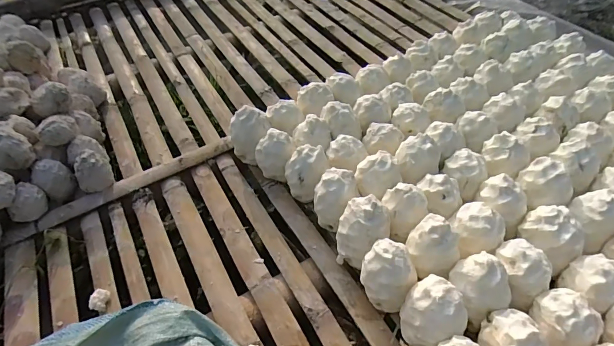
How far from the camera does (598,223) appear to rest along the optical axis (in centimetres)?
57.9

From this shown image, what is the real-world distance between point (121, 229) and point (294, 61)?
25.37 inches

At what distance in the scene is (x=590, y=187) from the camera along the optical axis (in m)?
0.66

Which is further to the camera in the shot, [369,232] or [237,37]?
[237,37]

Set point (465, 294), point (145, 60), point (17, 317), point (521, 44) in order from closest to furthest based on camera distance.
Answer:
point (465, 294), point (17, 317), point (521, 44), point (145, 60)

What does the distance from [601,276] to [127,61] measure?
1209 mm

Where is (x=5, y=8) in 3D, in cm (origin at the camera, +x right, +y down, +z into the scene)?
(-97.4, -53.0, 119.3)

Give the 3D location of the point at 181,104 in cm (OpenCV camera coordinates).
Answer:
(-32.9, -17.8, 96.6)

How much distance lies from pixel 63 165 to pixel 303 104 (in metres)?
0.51

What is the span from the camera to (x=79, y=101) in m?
0.86

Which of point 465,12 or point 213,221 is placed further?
point 465,12

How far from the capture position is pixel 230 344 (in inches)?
21.24

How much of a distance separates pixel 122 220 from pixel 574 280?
77.9cm

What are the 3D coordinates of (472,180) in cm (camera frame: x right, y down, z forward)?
(29.5, 1.4, 65.8)

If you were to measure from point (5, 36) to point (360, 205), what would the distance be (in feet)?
3.81

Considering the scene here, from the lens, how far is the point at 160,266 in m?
0.66

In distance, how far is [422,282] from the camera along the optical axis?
525mm

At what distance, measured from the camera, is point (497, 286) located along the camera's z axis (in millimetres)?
515

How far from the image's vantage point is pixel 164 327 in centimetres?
53.8

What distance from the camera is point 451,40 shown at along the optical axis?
93.3 cm

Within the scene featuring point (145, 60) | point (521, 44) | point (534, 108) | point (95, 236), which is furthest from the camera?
point (145, 60)

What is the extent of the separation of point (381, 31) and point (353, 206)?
29.86 inches

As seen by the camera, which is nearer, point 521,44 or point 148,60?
point 521,44
